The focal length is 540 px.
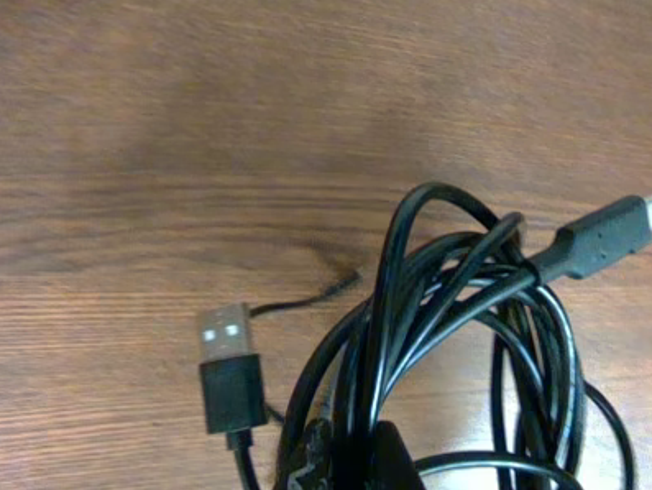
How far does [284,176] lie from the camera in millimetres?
246

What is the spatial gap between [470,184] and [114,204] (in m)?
0.170

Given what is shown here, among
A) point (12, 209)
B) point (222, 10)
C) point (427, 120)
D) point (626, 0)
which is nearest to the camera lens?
point (12, 209)

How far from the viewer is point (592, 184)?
0.300 meters

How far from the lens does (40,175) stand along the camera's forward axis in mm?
217

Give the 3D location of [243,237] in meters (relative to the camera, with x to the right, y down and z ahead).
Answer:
(-0.036, -0.003, 0.240)

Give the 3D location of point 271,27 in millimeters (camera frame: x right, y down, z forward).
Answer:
(-24, -98, 246)

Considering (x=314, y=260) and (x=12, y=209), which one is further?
(x=314, y=260)

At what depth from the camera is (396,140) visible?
0.263m

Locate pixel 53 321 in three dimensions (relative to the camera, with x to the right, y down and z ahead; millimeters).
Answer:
(-107, 30, 217)

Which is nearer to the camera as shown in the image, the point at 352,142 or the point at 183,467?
the point at 183,467

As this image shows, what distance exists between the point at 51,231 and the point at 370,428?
0.178m

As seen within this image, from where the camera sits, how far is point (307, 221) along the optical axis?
0.249 metres

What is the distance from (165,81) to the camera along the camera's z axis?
0.232 m

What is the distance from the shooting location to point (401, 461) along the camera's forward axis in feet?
0.246

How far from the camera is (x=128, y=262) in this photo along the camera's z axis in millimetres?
226

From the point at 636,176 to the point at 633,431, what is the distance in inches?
6.09

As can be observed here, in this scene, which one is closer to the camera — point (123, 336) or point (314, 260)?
point (123, 336)

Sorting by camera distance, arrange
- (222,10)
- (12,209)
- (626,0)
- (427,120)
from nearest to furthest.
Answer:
(12,209), (222,10), (427,120), (626,0)

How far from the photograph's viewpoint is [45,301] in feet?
0.711

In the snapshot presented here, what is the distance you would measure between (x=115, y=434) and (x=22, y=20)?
6.62 inches

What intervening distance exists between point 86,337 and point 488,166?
0.680 ft

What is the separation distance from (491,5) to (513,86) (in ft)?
0.143
